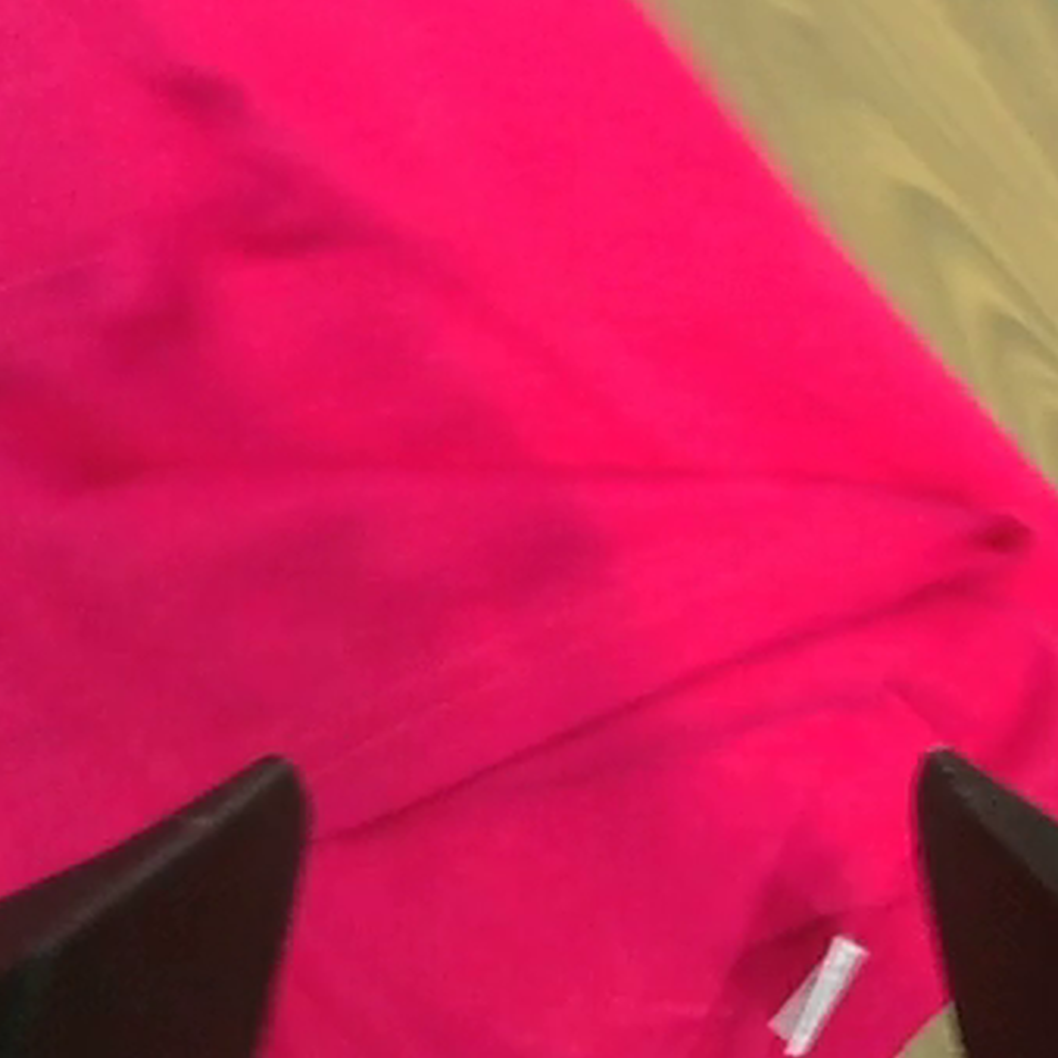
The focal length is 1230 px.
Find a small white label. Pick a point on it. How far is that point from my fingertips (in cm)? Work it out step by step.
Where the fingertips would meet: pixel (601, 783), depth ≈ 14.9 cm
Small white label: pixel (822, 994), depth ≈ 27.0 cm
Forward = object depth - fingertip depth = 27.0 - 14.9 = 12.1 cm
Right of the fingertips ≈ 4.4 cm
Down from the fingertips ≈ 6.3 cm
Straight-line distance = √(forward² + right² + down²) = √(12.1² + 4.4² + 6.3²) = 14.3 cm
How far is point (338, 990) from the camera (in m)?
0.25
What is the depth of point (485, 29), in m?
0.25
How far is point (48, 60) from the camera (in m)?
0.24
